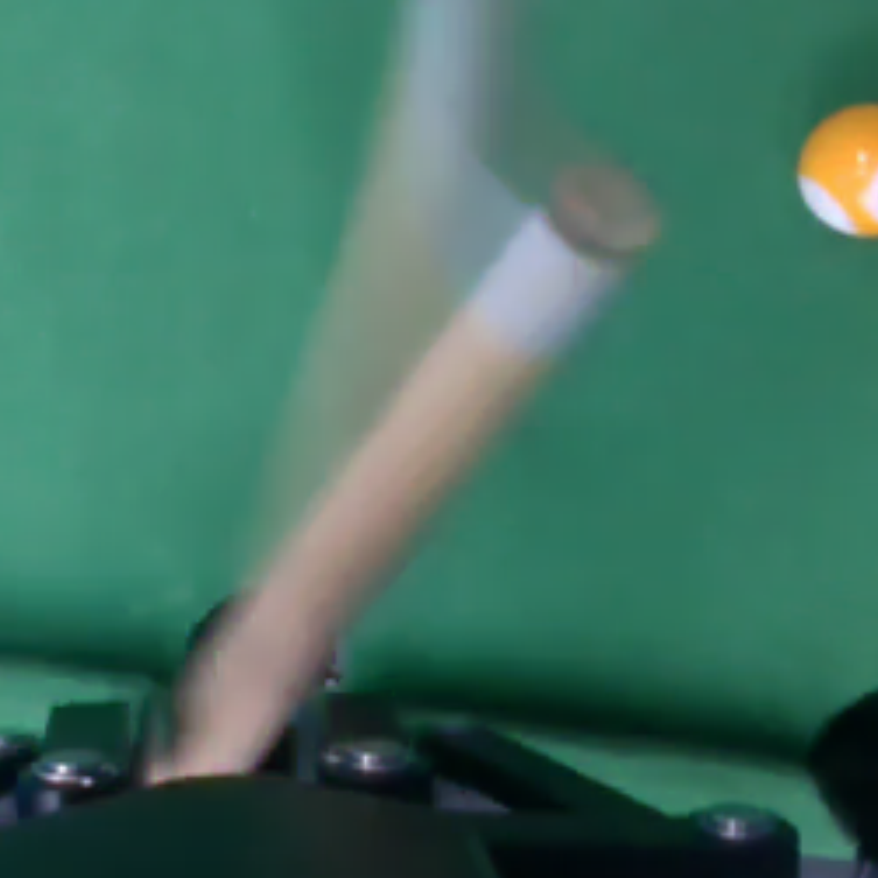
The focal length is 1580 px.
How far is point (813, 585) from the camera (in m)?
0.347
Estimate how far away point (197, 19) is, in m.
0.301
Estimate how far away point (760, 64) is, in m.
0.313
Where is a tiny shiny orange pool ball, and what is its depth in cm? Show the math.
Location: (876, 148)
Edge pixels: (871, 106), (871, 236)
Span in pixels = 236 − 106 = 130 px
Physical span ≈ 2.5 cm
Distance = focal length × physical span ÷ span in pixels = 1580 × 2.5 ÷ 130 = 30.4 cm
